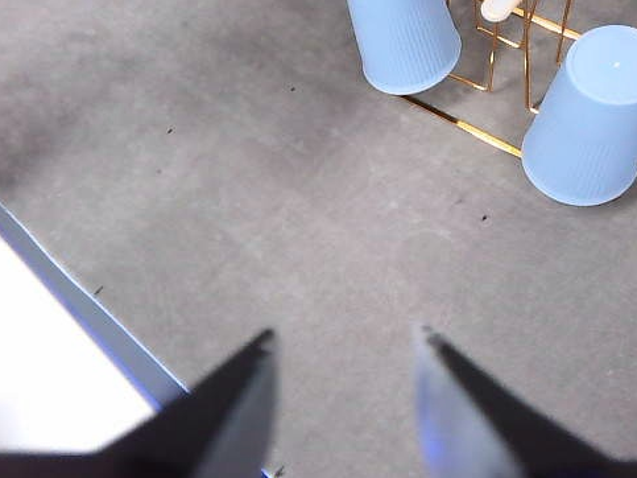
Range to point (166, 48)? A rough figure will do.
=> 60 centimetres
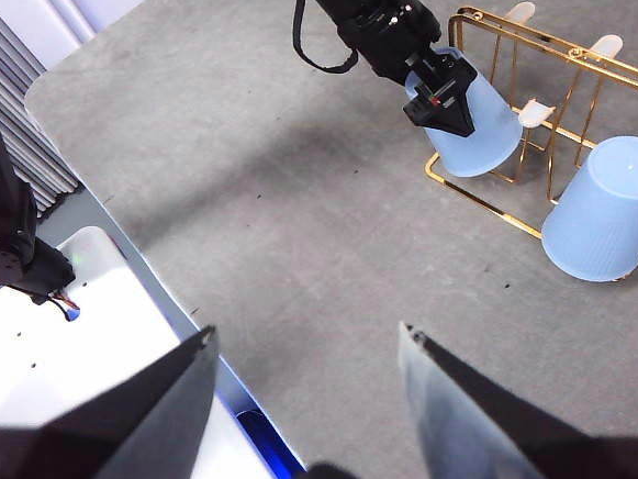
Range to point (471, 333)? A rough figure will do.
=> 47 centimetres
